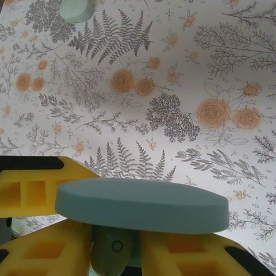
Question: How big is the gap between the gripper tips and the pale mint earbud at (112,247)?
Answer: 0.011 meters.

